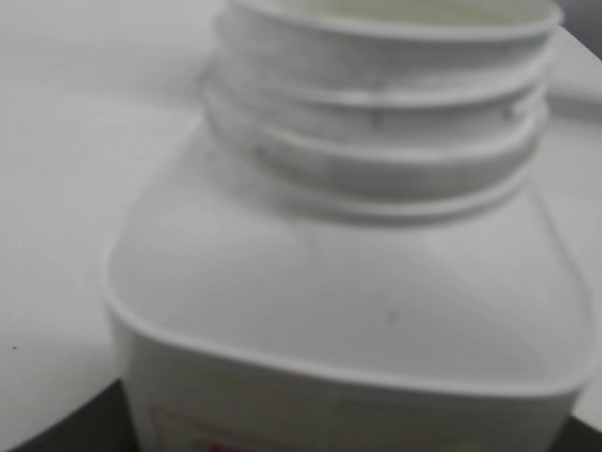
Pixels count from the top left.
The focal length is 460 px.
Please identify which of pixel [68, 107] and pixel [74, 316] is nearest the camera.
Answer:
The closer one is pixel [74, 316].
Estimate depth: pixel [48, 73]. I need it in millimetres.
Answer:
I'd estimate 293 mm.
Is the gap between the camera and pixel [113, 117] smaller than 100 mm? (yes/no)
Answer:
no
Estimate how far from the lens pixel [23, 92] is. I need it in millimetres.
Answer:
I'd estimate 276 mm.
How far does the camera sit from pixel [117, 108] (millimetres)?
Answer:
Roughly 281 mm.
How far away does pixel [67, 133] sit from the point where this was shot (millimetres)?
Answer:
259 mm or so.
